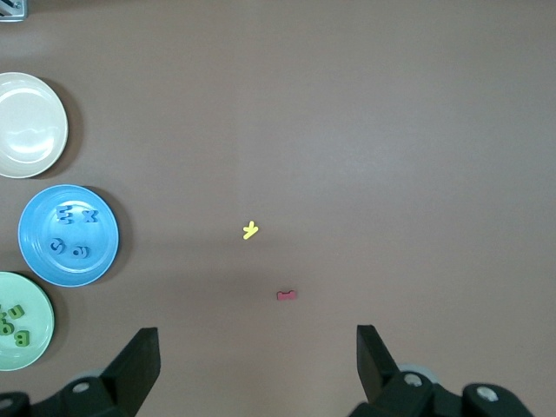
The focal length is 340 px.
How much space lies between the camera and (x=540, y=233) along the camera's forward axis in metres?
0.621

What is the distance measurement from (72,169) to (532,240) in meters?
0.893

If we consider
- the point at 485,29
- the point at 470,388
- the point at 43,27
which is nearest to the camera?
the point at 470,388

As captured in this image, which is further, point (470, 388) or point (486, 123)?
point (486, 123)

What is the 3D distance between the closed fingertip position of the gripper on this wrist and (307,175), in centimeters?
49.2

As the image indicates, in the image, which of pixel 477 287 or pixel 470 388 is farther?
pixel 477 287

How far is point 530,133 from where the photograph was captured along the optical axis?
61.0 cm

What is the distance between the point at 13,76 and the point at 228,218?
0.495 meters

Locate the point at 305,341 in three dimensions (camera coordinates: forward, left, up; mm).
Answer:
(655, -50, -258)

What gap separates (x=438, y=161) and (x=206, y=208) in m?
0.446

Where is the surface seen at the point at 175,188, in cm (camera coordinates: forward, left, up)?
(64.9, 20.1, 4.2)

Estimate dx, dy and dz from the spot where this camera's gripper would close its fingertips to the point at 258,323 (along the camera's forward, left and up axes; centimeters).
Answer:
(49.4, 3.1, -16.3)

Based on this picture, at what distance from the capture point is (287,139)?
0.633 metres

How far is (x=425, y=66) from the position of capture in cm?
61.2

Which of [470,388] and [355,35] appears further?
[355,35]

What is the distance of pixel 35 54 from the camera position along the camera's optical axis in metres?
0.647

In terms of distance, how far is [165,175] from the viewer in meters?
0.649

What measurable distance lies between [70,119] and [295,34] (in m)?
0.464

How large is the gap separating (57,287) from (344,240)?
0.581 metres

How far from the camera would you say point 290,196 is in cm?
64.0

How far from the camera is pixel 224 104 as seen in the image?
635 mm

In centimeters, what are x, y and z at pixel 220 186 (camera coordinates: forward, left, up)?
(64.5, 11.4, 4.5)

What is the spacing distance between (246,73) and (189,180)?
228 mm

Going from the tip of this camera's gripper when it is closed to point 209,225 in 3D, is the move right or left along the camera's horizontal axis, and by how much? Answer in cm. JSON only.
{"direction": "left", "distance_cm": 12.5}

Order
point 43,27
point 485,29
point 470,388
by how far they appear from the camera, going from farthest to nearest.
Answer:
point 43,27
point 485,29
point 470,388

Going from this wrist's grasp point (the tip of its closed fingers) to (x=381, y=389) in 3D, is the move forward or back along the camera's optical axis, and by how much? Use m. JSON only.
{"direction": "back", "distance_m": 0.053}

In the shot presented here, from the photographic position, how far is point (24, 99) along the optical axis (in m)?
0.649
